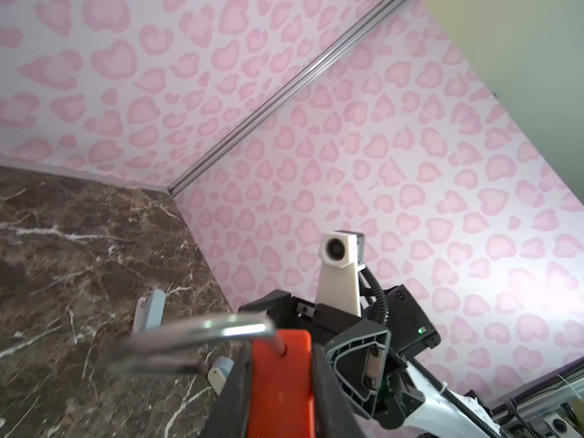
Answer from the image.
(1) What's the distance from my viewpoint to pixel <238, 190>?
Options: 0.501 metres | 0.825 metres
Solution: 0.825 metres
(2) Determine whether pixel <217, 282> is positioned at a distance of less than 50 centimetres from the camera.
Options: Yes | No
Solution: No
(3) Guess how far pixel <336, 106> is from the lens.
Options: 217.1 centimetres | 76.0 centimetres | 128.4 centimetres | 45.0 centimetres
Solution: 76.0 centimetres
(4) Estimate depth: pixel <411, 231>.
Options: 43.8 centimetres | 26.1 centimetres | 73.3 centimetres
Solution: 73.3 centimetres
